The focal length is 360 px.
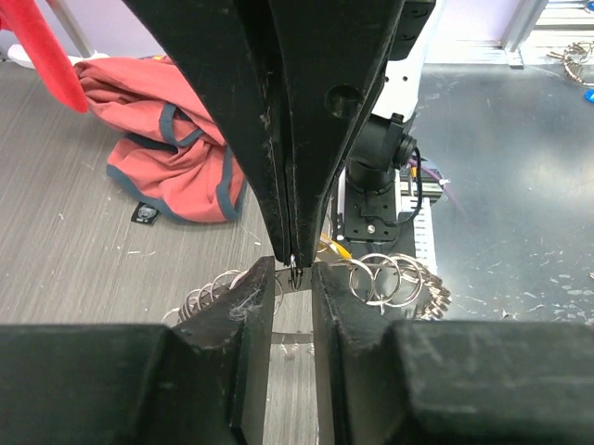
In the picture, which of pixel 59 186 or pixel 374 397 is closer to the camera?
pixel 374 397

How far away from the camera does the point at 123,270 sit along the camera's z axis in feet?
1.587

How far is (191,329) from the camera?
77 millimetres

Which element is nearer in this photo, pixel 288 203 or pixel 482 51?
pixel 288 203

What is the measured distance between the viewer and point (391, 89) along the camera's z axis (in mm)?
367

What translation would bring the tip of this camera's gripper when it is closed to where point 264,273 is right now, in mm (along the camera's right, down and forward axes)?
(-9, 0, -26)

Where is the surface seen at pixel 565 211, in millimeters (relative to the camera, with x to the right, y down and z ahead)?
(365, -17, 488)

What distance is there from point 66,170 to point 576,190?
0.759m

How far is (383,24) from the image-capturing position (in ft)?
0.200

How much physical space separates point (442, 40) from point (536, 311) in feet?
1.598

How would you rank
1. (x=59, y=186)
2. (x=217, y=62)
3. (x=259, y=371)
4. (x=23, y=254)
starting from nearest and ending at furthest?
(x=217, y=62)
(x=259, y=371)
(x=23, y=254)
(x=59, y=186)

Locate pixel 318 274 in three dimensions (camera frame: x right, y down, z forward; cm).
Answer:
(0.7, 1.7, 12.2)

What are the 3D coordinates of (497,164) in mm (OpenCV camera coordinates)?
(295, -88, 530)

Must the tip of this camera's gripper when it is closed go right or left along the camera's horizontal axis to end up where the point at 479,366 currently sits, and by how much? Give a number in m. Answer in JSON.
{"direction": "right", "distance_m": 0.019}

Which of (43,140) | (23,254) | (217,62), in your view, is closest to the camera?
(217,62)

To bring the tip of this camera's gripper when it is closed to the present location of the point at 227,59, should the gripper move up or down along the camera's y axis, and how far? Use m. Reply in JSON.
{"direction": "up", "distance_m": 0.050}

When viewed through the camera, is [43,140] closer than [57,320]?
No

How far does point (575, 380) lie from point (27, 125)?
2.573ft

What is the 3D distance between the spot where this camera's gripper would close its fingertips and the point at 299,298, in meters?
0.314

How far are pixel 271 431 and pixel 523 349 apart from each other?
416mm

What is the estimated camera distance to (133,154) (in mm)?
543

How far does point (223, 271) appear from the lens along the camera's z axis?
476 millimetres

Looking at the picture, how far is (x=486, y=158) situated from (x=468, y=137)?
0.148 feet

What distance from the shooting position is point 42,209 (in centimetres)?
53.6

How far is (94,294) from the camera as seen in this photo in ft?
1.544

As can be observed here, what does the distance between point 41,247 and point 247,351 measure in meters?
0.556

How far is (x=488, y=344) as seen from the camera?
3.5 centimetres
